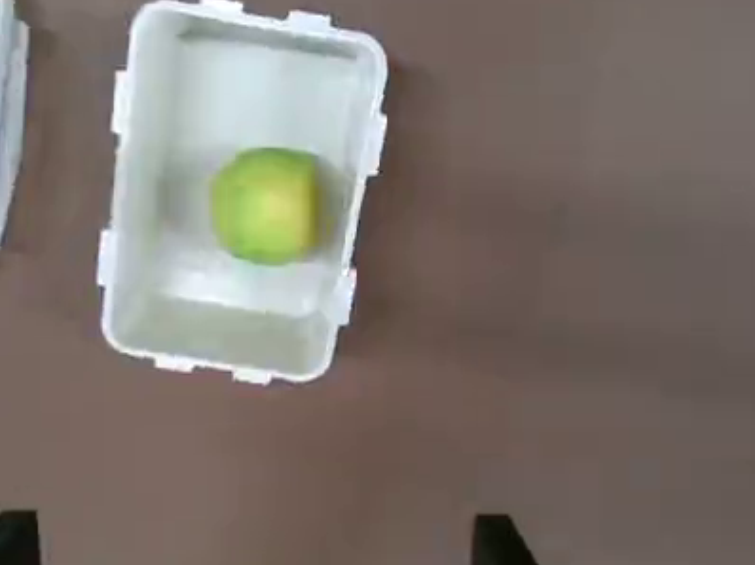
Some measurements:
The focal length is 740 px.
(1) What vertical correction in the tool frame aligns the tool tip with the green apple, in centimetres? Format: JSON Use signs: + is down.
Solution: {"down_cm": -6.1}
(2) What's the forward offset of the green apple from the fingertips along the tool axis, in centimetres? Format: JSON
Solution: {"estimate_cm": 33.7}
